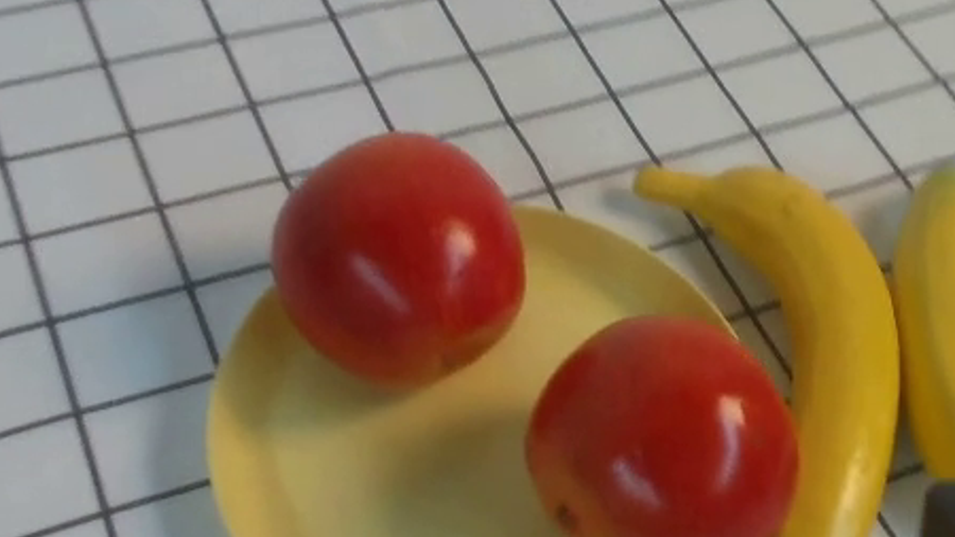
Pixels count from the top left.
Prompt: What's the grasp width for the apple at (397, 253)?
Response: That'd be about 0.080 m.

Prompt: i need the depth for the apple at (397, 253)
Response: The apple at (397, 253) sits about 0.390 m away.

